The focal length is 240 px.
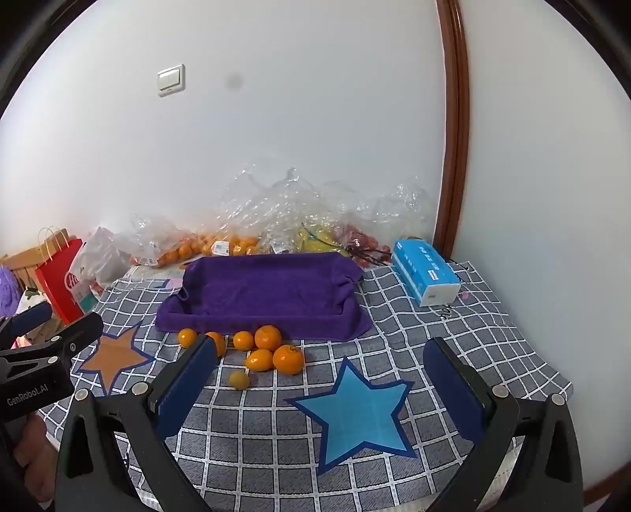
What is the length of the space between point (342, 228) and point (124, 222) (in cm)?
71.8

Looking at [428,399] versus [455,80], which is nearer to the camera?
[428,399]

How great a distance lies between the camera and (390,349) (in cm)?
33.9

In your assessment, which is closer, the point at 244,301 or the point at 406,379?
the point at 406,379

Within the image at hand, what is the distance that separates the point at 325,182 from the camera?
24.88 inches

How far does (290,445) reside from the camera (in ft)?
0.756

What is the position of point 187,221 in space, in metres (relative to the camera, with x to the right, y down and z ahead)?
(-0.401, -0.142, 0.648)

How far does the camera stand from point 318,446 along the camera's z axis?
230 millimetres

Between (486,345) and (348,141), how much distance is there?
566 mm

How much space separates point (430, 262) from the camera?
1.470 ft

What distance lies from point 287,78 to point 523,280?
736mm

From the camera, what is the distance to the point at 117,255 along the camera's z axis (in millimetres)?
582

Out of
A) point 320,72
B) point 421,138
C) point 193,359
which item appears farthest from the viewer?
point 421,138

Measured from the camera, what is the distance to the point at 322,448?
227 millimetres

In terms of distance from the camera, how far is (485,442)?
43 mm

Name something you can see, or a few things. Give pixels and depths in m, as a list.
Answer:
- blue tissue pack [426,276]: 0.416 m
- purple towel-lined tray [264,292]: 0.479 m

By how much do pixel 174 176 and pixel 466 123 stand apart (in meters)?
0.839

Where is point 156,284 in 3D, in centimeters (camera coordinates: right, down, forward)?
(-39.6, 3.8, 49.2)
